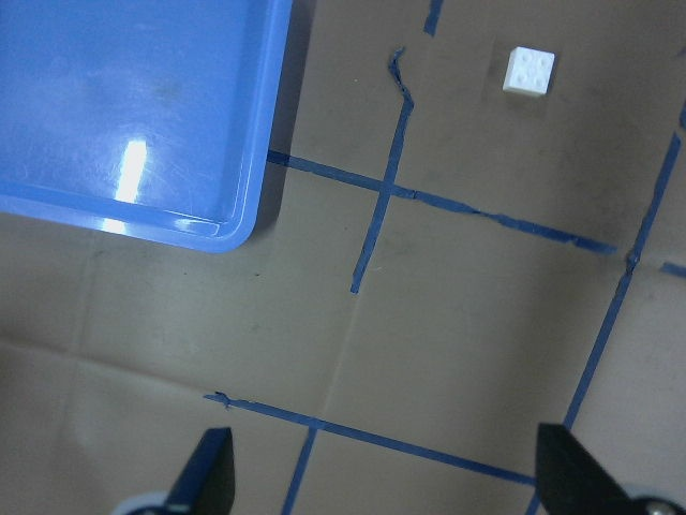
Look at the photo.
> so is the block left of the tool tip or what
Write 1 for yes and 0 for no.
0
> Determine the axial distance between the fingertips and the block. (in inches) Leave out the unit.
10.6
> Report the block's offset above or below the gripper's aim line in the gripper's frame. (in inches) Leave out the unit. Use signs: + is up.
7.3
